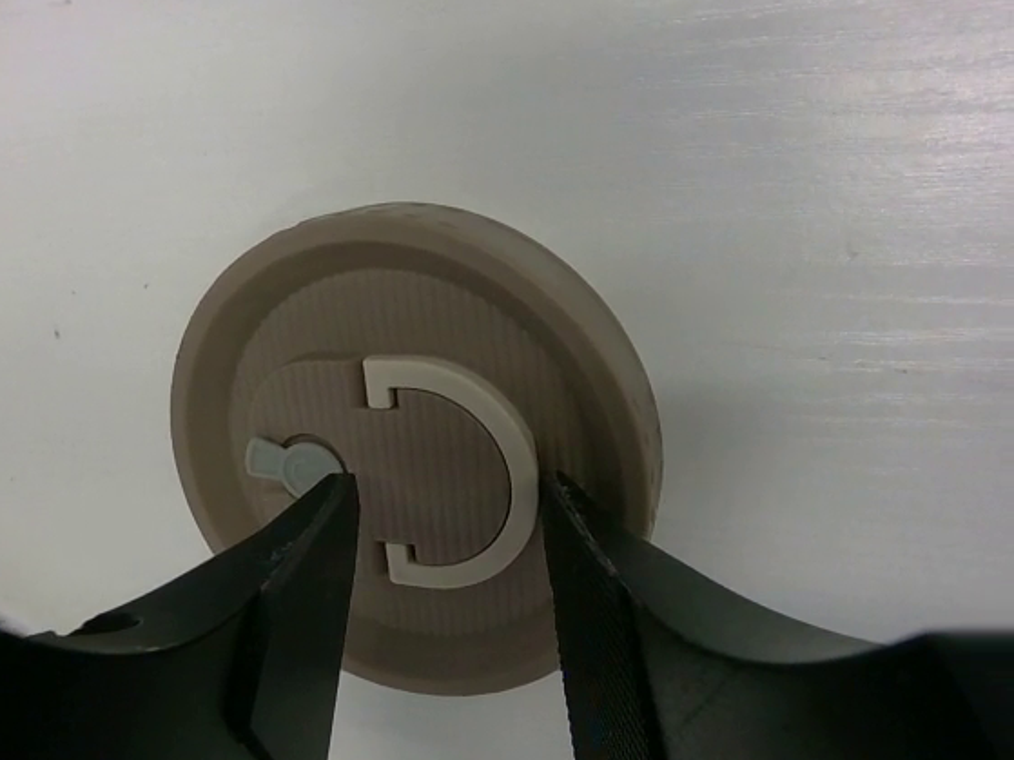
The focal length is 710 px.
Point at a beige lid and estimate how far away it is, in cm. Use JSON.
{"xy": [416, 332], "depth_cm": 13.3}
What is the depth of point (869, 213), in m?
0.123
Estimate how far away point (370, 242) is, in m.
0.127
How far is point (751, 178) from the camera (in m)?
0.128
